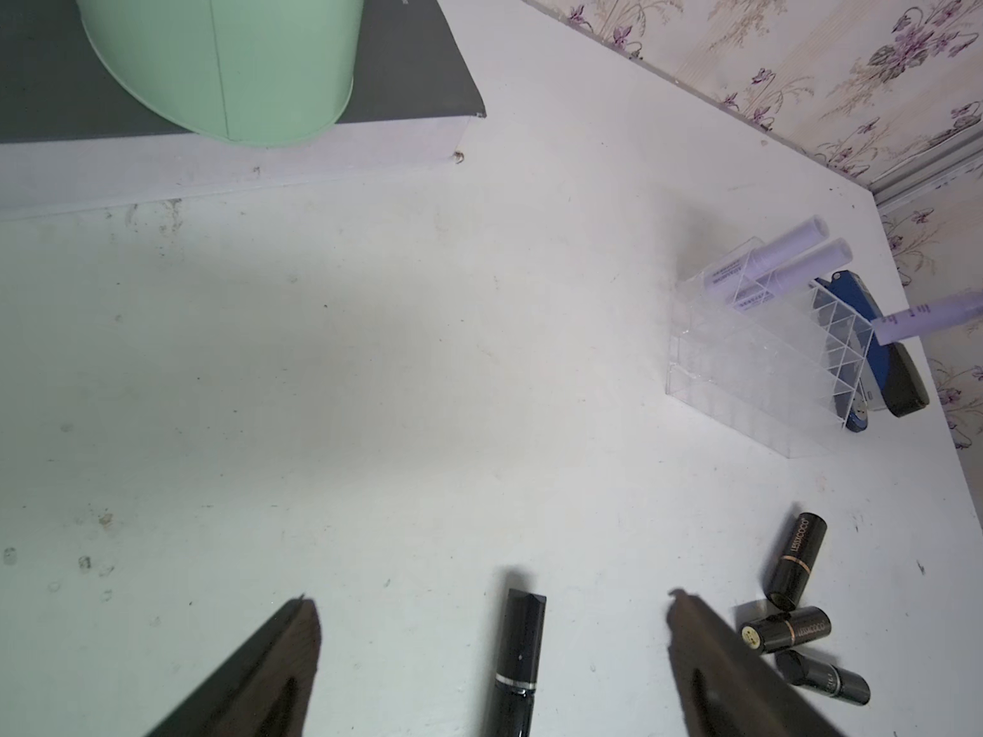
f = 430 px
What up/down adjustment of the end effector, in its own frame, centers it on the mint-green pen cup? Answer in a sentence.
Aligning the fingers with the mint-green pen cup, as seen in the wrist camera, takes a vertical move of 11.2 cm up.
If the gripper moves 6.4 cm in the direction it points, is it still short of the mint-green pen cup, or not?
yes
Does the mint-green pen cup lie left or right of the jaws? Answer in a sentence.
To bring the tool in line with the mint-green pen cup, nudge it left.
